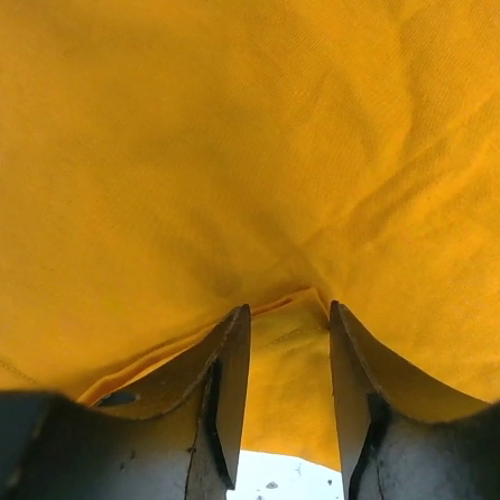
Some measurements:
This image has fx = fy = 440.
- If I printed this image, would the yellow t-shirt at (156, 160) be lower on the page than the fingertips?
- No.
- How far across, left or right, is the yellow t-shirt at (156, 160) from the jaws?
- Left by 1.6 in.
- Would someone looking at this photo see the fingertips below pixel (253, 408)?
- No.
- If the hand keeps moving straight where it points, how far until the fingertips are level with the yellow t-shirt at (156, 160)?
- 1.1 in.
